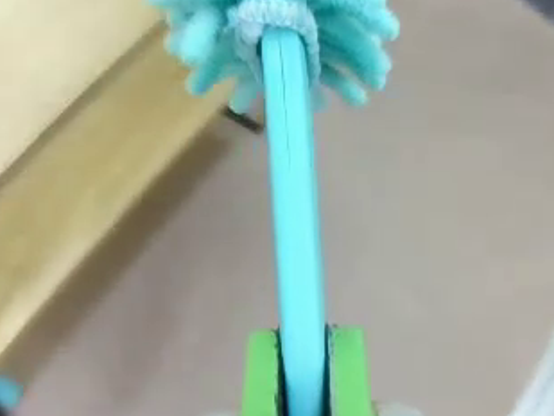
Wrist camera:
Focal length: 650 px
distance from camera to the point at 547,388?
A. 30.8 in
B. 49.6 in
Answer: A.
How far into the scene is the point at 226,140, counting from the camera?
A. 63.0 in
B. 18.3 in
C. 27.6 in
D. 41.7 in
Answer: C.
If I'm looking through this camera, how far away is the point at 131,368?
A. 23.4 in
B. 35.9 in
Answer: A.
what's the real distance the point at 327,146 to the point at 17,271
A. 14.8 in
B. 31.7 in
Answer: A.
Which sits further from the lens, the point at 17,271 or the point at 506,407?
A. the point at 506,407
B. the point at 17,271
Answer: A.
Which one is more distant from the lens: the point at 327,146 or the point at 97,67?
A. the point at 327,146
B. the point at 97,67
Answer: A.
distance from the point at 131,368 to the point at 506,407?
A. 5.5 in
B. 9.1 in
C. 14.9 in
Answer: C.
